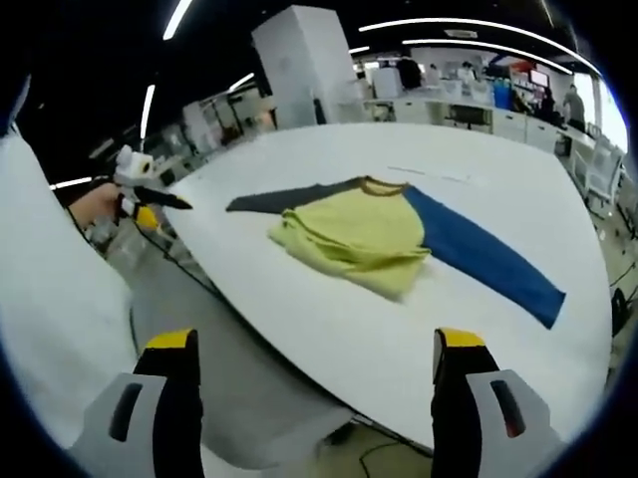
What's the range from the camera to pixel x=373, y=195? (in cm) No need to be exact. 50cm
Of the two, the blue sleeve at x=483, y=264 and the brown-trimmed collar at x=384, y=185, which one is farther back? The brown-trimmed collar
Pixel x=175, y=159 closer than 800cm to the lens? Yes
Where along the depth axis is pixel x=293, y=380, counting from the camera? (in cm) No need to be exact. 24cm
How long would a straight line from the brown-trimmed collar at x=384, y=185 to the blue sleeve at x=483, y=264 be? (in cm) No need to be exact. 33cm
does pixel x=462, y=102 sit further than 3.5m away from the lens No
